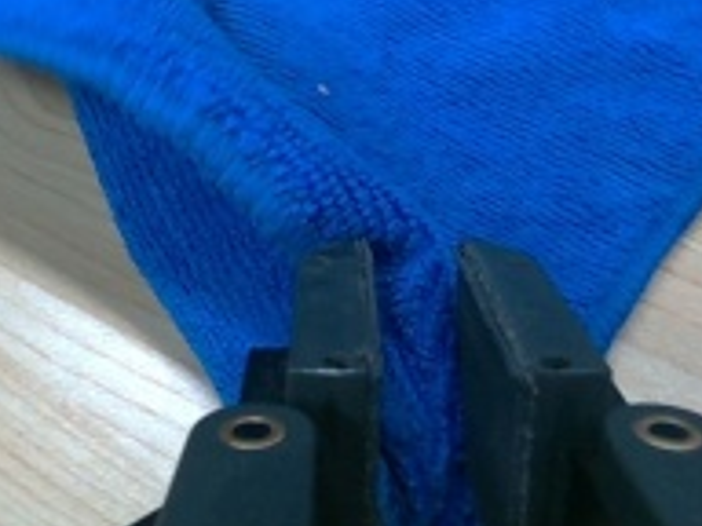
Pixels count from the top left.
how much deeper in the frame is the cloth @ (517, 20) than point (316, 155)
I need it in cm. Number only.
5.7
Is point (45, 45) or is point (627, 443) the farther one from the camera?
point (45, 45)
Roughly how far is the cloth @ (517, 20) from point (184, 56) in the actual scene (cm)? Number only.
8.0
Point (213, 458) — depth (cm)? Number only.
6.6
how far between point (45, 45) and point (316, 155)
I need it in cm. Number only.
6.6
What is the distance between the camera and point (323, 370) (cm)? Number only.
7.5
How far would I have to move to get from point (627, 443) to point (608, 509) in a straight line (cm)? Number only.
0.6
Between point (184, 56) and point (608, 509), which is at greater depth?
point (184, 56)
